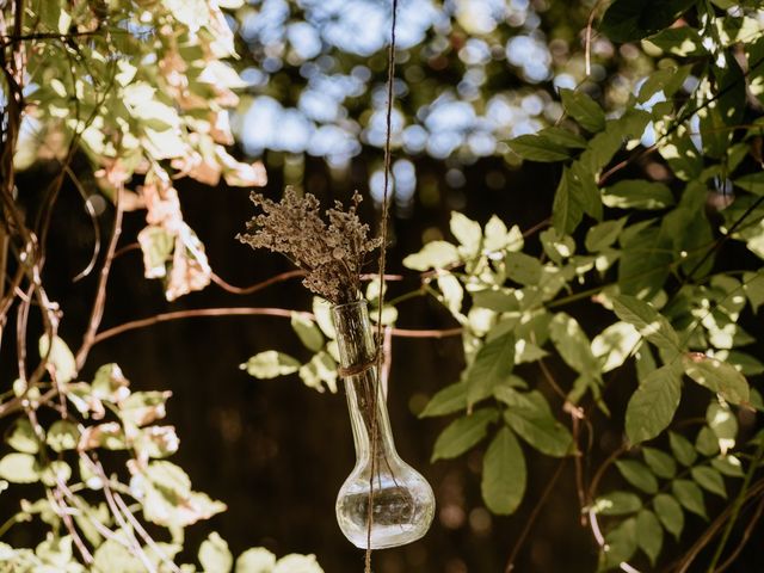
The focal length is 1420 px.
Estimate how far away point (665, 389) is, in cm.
106.0
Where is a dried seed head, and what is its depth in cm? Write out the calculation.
Pixel: (315, 241)
Edge pixels: (251, 197), (359, 270)
Apparent size = √((359 - 251)² + (270 - 197)²) = 130 px
Physical size ≈ 9.4 cm
Distance from the camera = focal length · physical size / apparent size = 1420 · 9.4 / 130 = 102.7 cm
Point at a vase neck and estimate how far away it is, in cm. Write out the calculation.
Pixel: (363, 380)
Edge pixels: (349, 303), (377, 455)
Apparent size = √((377 - 349)² + (455 - 303)²) = 155 px
Physical size ≈ 11.4 cm
Distance from the camera = focal length · physical size / apparent size = 1420 · 11.4 / 155 = 104.4 cm
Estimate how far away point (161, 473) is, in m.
1.36
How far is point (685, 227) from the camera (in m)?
1.27
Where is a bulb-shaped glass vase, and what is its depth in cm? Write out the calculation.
Pixel: (386, 466)
Edge pixels: (347, 303), (393, 544)
Apparent size = √((393 - 347)² + (544 - 303)²) = 245 px
Physical size ≈ 18.2 cm
Distance from the camera = focal length · physical size / apparent size = 1420 · 18.2 / 245 = 105.5 cm
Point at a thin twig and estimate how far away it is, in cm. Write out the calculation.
Pixel: (248, 310)
Edge pixels: (94, 336), (460, 328)
Apparent size = √((460 - 94)² + (336 - 328)²) = 366 px
Physical size ≈ 35.1 cm
Distance from the camera = focal length · physical size / apparent size = 1420 · 35.1 / 366 = 136.2 cm
